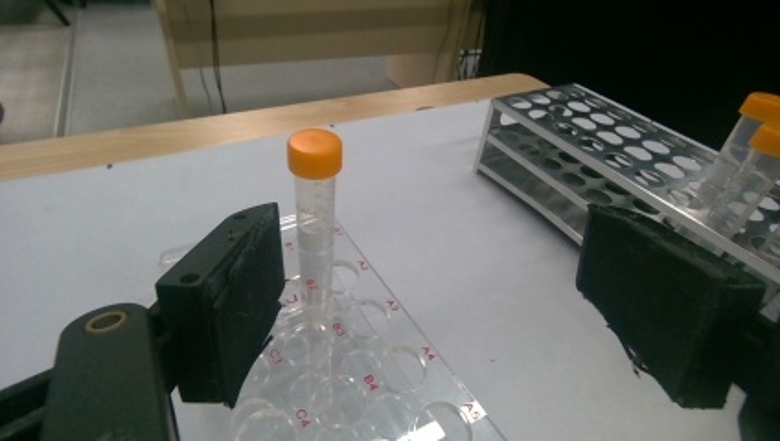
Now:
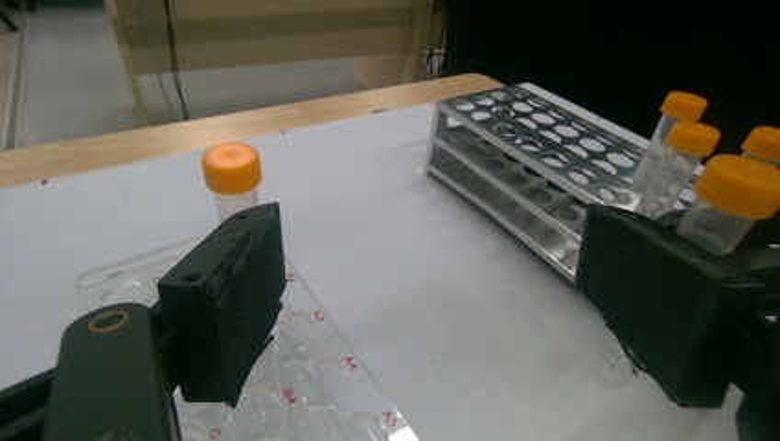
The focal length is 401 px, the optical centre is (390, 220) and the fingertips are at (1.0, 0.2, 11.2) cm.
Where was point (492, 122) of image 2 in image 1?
[549, 120]
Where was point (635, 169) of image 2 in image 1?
[705, 174]
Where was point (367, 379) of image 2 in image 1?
[445, 370]
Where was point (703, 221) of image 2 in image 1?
out of view
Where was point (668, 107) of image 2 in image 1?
[748, 108]
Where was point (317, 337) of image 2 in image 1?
[391, 326]
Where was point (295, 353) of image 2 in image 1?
[371, 340]
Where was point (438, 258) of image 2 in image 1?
[491, 255]
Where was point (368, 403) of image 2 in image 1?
[448, 394]
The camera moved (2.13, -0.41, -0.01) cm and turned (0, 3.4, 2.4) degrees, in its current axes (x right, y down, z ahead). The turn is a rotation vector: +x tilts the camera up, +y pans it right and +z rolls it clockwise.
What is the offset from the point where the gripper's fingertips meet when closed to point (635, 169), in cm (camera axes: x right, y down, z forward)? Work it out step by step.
Match in image 1: (705, 174)
Lens distortion: small
Corrected for the turn = (705, 174) rotated by (0, -3.4, -2.4) degrees = (666, 164)
Disparity in x = 666 - 635 = 31 px
Pixels from centre = 666 - 390 = 276 px
Depth = (focal length * move right - pixels from centre * move ahead) / disparity = (401 * 2.13 - 276 * (-0.01)) / 31 = (854.13 - (-2.76)) / 31 = 856.89 / 31 = 27.6 cm
Right of the camera: about 17.1 cm
Down from the camera: about -3.5 cm
Offset = (right, down, depth) - fingertips = (17.1, -3.5, 27.6) - (1.0, 0.2, 11.2) = (16.1, -3.7, 16.4) cm
Would closing now pinch that exact spot? no
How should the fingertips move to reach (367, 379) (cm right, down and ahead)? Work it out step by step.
Match in image 1: (445, 370)
Lens distortion: small
Corrected for the turn = (445, 370) rotated by (0, -3.4, -2.4) degrees = (427, 367)
Disparity in x = 427 - 367 = 60 px
Pixels from centre = 427 - 390 = 37 px
Depth = (focal length * move right - pixels from centre * move ahead) / disparity = (401 * 2.13 - 37 * (-0.01)) / 60 = (854.13 - (-0.37)) / 60 = 854.5 / 60 = 14.2 cm
Right of the camera = (x - centre x) * depth / focal length = (367 - 390) * 14.2 / 401 = -0.8 cm
Down from the camera = (y - centre y) * depth / focal length = (379 - 220) * 14.2 / 401 = 5.6 cm
Offset = (right, down, depth) - fingertips = (-0.8, 5.6, 14.2) - (1.0, 0.2, 11.2) = (-1.8, 5.4, 3.0) cm
Would closing now pinch that exact spot? no
